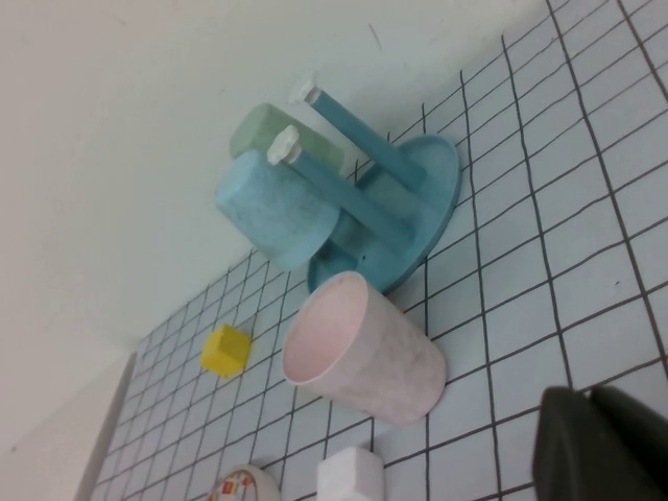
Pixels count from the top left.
**Question:** Now find how far the surface at x=259, y=450 is from the cup @ x=361, y=349. Answer in millimetres.
**Answer:** 216 millimeters

**Question:** I want to know how far the white cube @ x=355, y=476 is from the camera. Answer in millimetres.
**Answer:** 385 millimeters

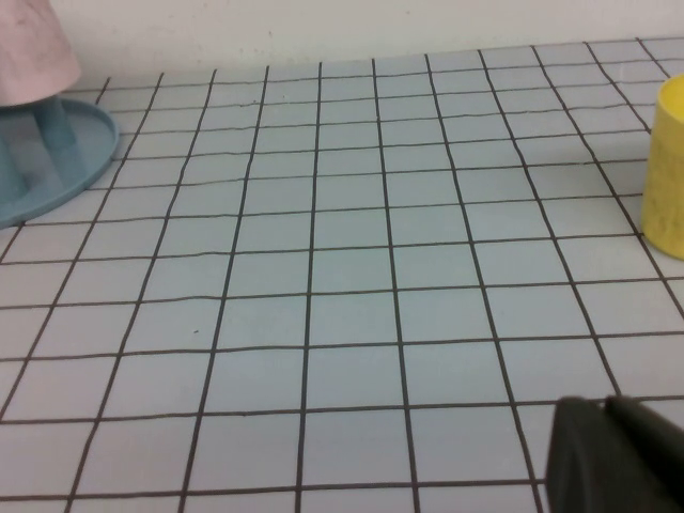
**Question:** Now find how far the cup stand @ x=75, y=150 is from the surface at x=81, y=336. Answer in millimetres.
**Answer:** 216 millimeters

**Question:** I want to know how far the cup stand @ x=75, y=150 is from the camera. Answer in millimetres.
**Answer:** 519 millimeters

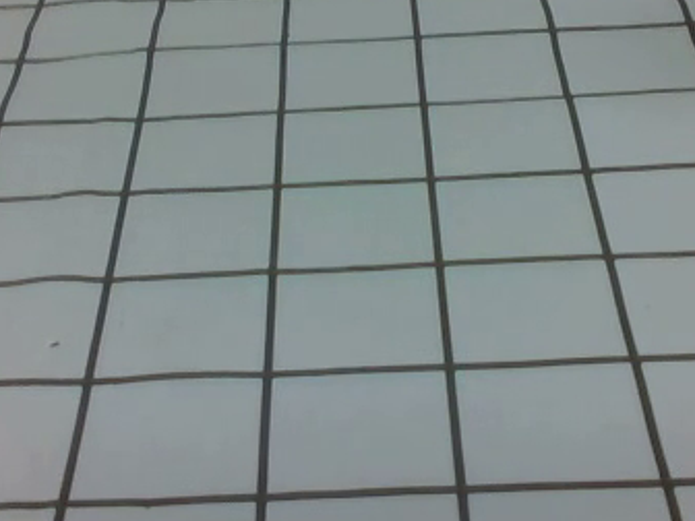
**Question:** Now find how far the surface at x=379, y=296 is from the surface at x=420, y=346. Answer in millimetres.
**Answer:** 23 millimeters

**Question:** I want to know how far the surface at x=11, y=321 is from the camera. Answer in millimetres.
**Answer:** 366 millimeters

